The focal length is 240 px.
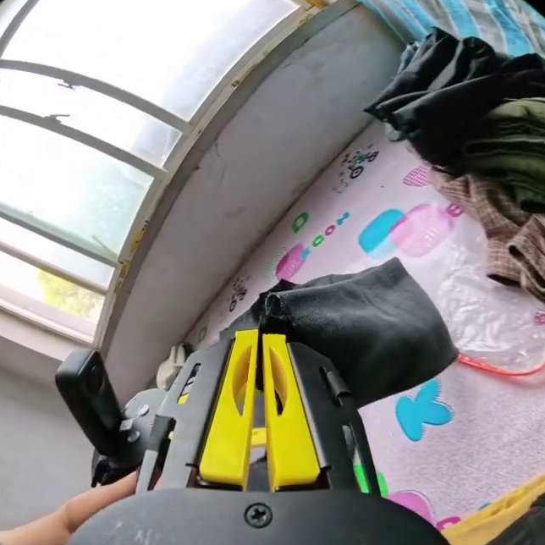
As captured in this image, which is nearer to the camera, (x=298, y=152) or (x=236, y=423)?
(x=236, y=423)

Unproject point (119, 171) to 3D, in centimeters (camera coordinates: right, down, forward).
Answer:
(-70.4, -52.2, 96.9)

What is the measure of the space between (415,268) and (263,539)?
0.470 m

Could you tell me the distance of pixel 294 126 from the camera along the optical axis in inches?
33.59

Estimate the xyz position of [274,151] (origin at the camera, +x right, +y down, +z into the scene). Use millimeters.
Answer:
(12, -482, 902)

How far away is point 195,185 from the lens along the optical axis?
37.41 inches

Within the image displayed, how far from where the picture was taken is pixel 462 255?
34.4 cm

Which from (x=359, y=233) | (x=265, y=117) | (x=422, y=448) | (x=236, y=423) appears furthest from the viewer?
(x=265, y=117)

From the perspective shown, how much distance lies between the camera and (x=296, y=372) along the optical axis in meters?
0.084

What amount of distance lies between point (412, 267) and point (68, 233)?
155.2 centimetres

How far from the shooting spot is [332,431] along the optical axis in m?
0.060

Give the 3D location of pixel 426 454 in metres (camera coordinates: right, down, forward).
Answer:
(0.220, 0.231, 0.222)

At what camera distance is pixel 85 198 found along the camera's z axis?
985 millimetres

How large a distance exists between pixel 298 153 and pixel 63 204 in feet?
3.889

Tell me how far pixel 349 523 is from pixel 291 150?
1.031m

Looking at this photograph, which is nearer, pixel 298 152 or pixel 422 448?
pixel 422 448

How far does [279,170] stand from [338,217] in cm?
40.5

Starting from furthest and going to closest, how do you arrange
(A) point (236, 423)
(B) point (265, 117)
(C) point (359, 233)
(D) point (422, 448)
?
1. (B) point (265, 117)
2. (C) point (359, 233)
3. (D) point (422, 448)
4. (A) point (236, 423)

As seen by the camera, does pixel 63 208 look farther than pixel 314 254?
Yes

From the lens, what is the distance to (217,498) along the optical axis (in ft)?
0.116

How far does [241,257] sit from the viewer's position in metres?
1.159

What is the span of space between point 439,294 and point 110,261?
56.41 inches

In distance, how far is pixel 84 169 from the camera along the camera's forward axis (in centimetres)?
90.9
